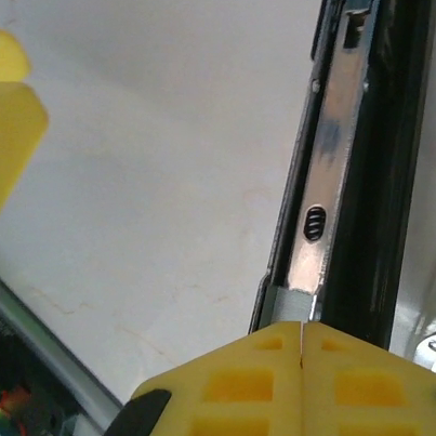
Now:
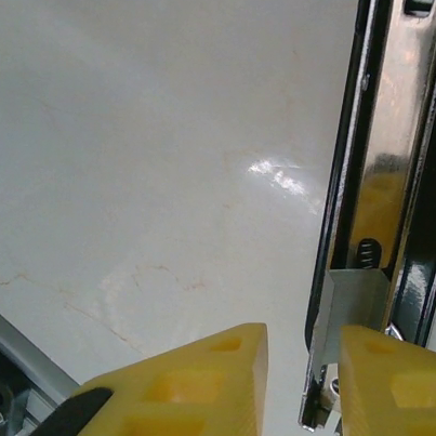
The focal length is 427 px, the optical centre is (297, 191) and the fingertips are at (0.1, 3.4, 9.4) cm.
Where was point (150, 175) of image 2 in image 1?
[190, 209]
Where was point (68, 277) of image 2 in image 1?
[121, 302]
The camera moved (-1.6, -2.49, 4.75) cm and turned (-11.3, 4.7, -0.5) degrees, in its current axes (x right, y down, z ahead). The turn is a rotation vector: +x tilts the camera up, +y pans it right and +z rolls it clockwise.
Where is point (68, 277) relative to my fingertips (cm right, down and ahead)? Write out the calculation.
Match in image 1: (121, 302)
Lens distortion: small
With the camera's turn undone = (121, 302) rotated by (11.3, -4.7, 0.5) degrees = (84, 216)
Parallax in y = 216 - 277 = -61 px
Pixels from centre = 216 - 191 = 25 px
Depth = (focal length * move down - pixels from centre * move ahead) / parallax = (427 * (-2.49) - 25 * 4.75) / (-61) = (-1063.23 - 118.75) / (-61) = -1181.98 / (-61) = 19.4 cm
Right of the camera ≈ -10.6 cm
Down from the camera ≈ 3.9 cm
From the fingertips = (right, down, depth) - fingertips = (-10.6, 3.9, 19.4) - (0.1, 3.4, 9.4) = (-10.7, 0.5, 10.0) cm
Between the fingers? no
